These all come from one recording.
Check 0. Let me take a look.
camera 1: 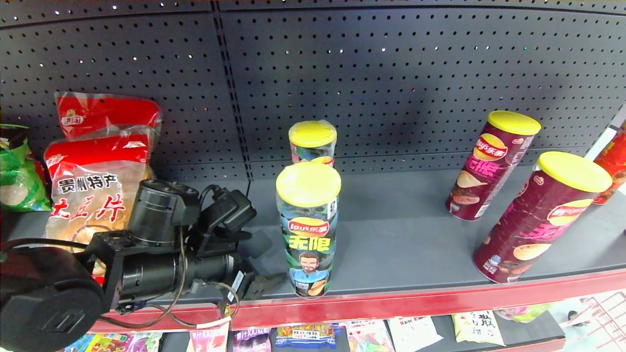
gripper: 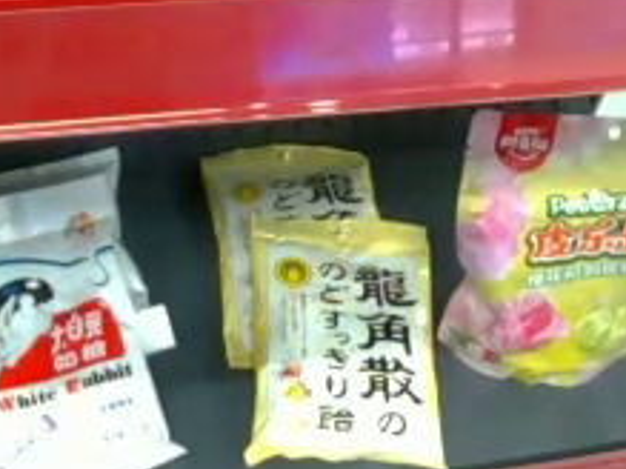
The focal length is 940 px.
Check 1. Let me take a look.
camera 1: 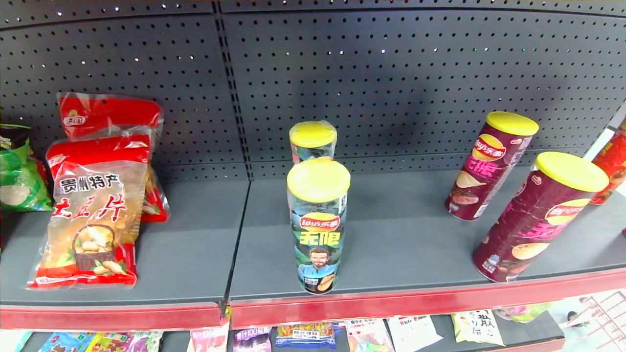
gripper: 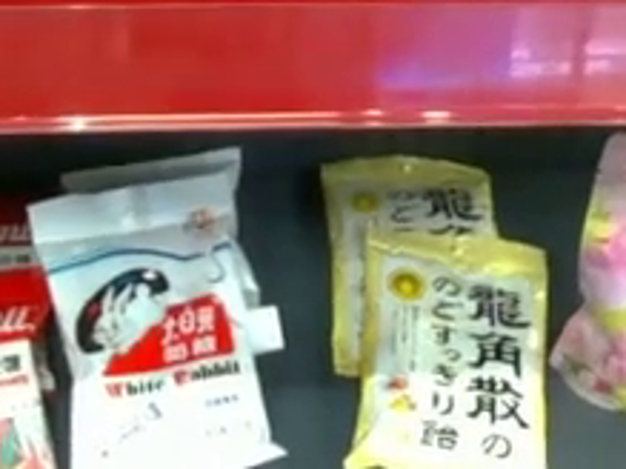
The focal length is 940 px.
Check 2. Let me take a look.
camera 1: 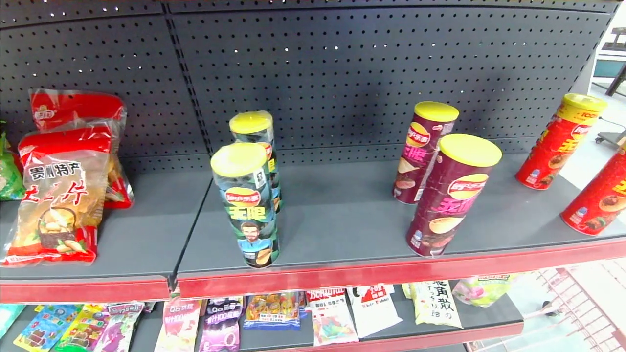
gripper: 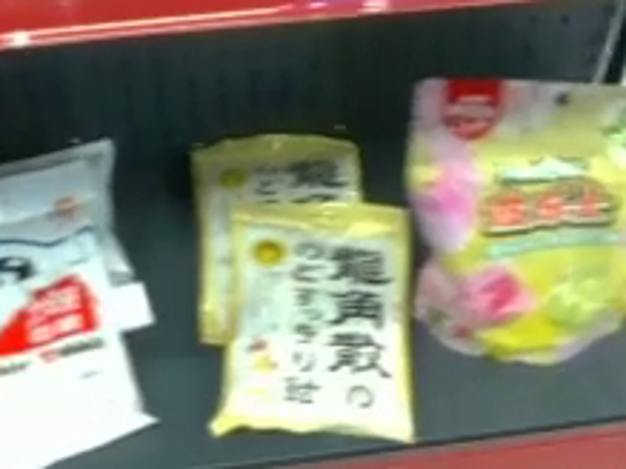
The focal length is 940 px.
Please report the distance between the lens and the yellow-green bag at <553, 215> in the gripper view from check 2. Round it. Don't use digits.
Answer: Twenty-four inches.
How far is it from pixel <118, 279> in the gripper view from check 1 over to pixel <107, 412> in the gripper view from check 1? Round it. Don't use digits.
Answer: Four inches.
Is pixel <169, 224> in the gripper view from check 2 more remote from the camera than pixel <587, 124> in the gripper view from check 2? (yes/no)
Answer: Yes.
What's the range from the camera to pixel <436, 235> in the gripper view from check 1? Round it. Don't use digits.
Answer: Twenty-eight inches.
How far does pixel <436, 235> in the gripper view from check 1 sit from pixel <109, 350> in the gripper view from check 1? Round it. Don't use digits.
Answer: Ten inches.
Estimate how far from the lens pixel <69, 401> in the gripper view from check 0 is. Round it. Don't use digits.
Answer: Twenty-three inches.
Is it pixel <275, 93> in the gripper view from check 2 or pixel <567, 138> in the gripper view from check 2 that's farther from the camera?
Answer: Pixel <275, 93> in the gripper view from check 2.
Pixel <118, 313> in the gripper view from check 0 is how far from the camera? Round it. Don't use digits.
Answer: Twenty-four inches.
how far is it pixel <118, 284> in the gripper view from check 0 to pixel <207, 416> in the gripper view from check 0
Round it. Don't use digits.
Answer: Four inches.
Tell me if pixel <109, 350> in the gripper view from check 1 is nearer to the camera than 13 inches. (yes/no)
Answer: No.
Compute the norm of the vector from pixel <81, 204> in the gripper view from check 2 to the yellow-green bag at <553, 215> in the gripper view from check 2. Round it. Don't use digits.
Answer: Thirteen inches.
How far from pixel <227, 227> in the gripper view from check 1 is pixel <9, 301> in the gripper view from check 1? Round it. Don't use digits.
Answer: Six inches.
